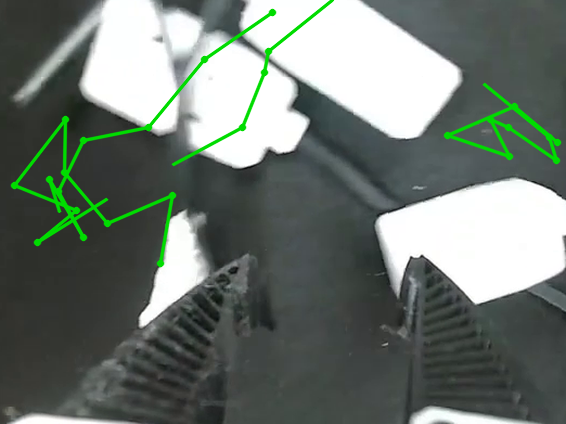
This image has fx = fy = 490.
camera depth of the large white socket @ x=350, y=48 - 12.2 centimetres.
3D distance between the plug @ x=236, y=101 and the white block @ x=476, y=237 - 7.7 centimetres.
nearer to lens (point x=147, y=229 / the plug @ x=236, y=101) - The plug @ x=236, y=101.
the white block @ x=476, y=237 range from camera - 13.9 centimetres.
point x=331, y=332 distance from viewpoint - 17.8 centimetres.
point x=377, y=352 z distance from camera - 18.0 centimetres.
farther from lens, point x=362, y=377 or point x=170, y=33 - Point x=362, y=377.
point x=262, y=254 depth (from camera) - 16.8 centimetres.
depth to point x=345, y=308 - 17.4 centimetres.
